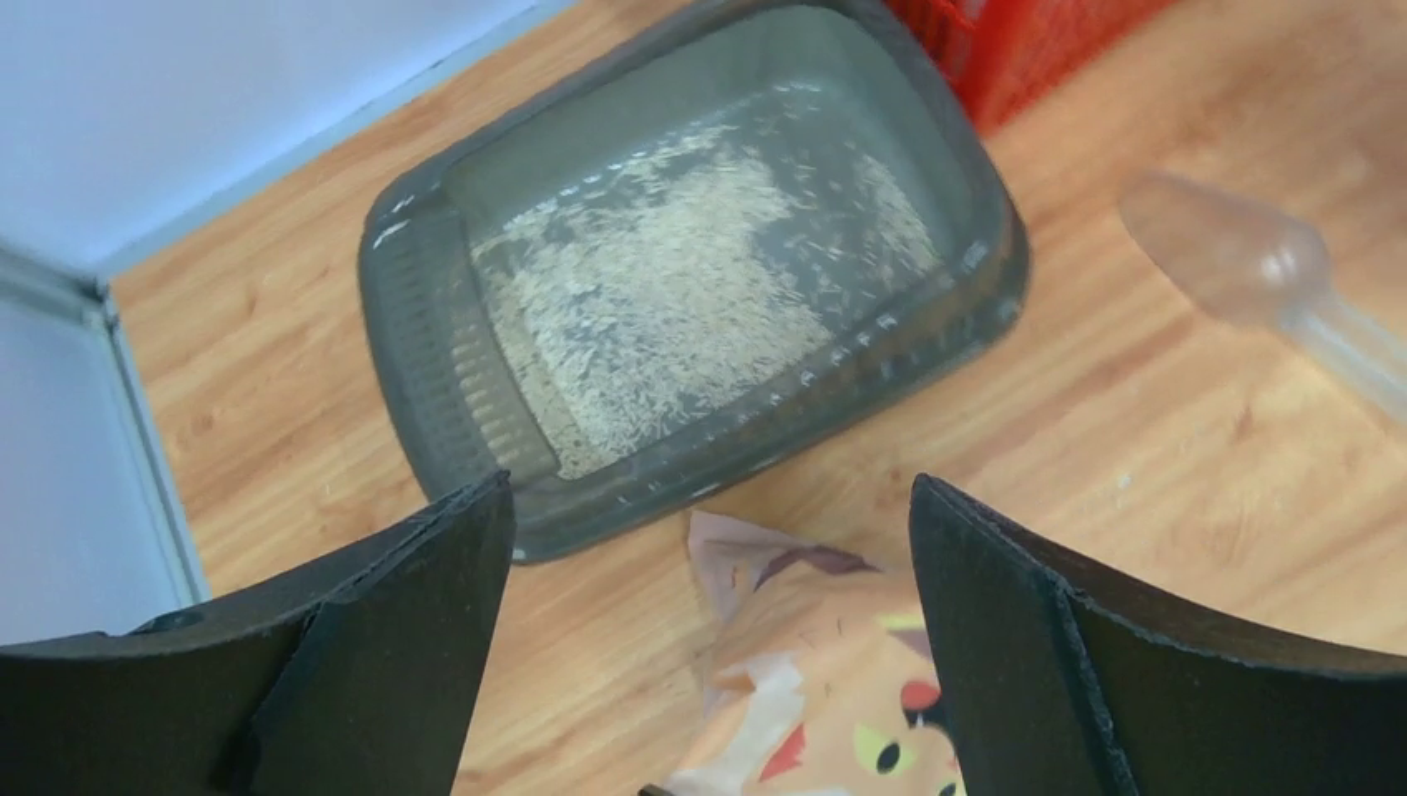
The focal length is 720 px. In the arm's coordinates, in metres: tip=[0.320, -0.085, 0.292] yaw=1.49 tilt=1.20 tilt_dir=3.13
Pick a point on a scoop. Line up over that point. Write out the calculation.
Scoop: pixel (1238, 252)
Spot straight below the gripper: (789, 568)
Offset right in the picture ≈ 0.258 m
Offset up in the picture ≈ 0.176 m
Picture right, in the arm's axes = (cos(yaw), sin(yaw)) = (cos(1.49), sin(1.49)) = (0.081, 0.997)
Picture up, in the arm's axes = (-sin(yaw), cos(yaw)) = (-0.997, 0.081)
Move = offset right · picture right + offset up · picture up = 0.258 · (0.081, 0.997) + 0.176 · (-0.997, 0.081) = (-0.155, 0.271) m
New position = tip + move = (0.320, -0.085) + (-0.155, 0.271) = (0.165, 0.186) m
Length of the move = √((-0.155)² + 0.271²) = 0.312 m
Already lined up (within 0.02 m)? 0.312 ≥ 0.02, so no
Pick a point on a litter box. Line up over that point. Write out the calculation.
Litter box: pixel (705, 256)
Spot straight below the gripper: (789, 568)
Offset right in the picture ≈ -0.053 m
Offset up in the picture ≈ 0.202 m
Picture right, in the arm's axes = (cos(yaw), sin(yaw)) = (cos(1.49), sin(1.49)) = (0.081, 0.997)
Picture up, in the arm's axes = (-sin(yaw), cos(yaw)) = (-0.997, 0.081)
Move = offset right · picture right + offset up · picture up = -0.053 · (0.081, 0.997) + 0.202 · (-0.997, 0.081) = (-0.206, -0.036) m
New position = tip + move = (0.320, -0.085) + (-0.206, -0.036) = (0.114, -0.121) m
Length of the move = √((-0.206)² + (-0.036)²) = 0.209 m
Already lined up (within 0.02 m)? 0.209 ≥ 0.02, so no
